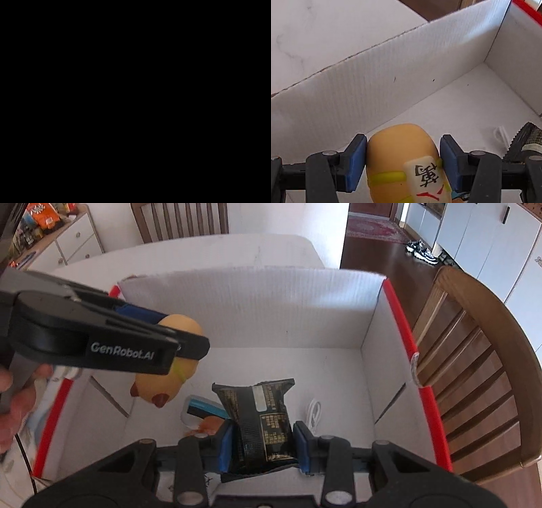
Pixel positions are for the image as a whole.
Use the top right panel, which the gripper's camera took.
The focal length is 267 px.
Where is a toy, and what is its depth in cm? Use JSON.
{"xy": [406, 160], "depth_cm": 12.6}
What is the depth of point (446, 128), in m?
0.264
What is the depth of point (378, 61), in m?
0.187
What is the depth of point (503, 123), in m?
0.274
